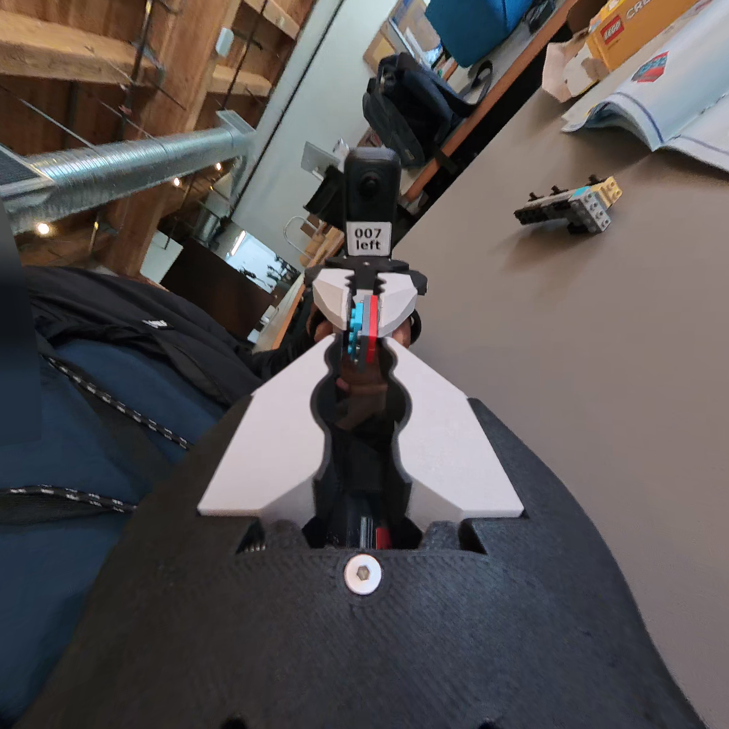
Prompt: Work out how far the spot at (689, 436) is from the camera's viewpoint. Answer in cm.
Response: 12.3 centimetres.

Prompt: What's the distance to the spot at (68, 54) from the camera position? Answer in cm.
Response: 250.2 centimetres.

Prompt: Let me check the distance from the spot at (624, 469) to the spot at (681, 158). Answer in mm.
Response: 209 millimetres.

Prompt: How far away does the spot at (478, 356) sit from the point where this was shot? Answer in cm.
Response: 24.8 centimetres.

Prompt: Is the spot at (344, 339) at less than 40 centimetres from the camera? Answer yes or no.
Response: Yes.

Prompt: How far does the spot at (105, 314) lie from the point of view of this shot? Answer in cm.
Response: 30.3 centimetres.

